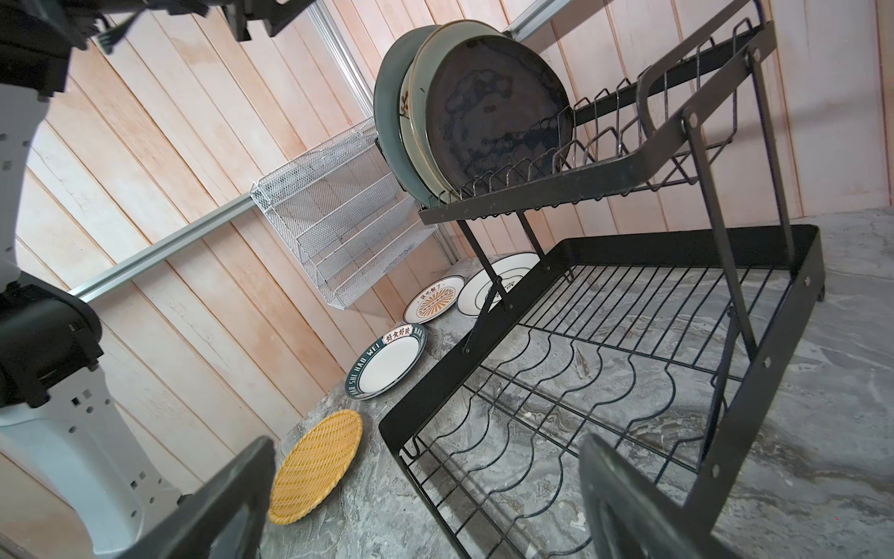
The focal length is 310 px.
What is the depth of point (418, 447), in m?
0.41
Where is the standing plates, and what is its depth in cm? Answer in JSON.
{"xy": [498, 111], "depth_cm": 36.3}
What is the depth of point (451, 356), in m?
0.44
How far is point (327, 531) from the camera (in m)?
0.40
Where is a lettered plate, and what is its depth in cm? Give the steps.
Location: (387, 360)
Endpoints: (351, 397), (423, 326)
Size in the image = √((423 - 351)² + (397 - 326)²) = 101 px
Actual size ≈ 19.6 cm
Distance = focal length · actual size / size in the image = 310 · 19.6 / 101 = 60.2 cm
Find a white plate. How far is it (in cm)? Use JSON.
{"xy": [516, 265], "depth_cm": 68.1}
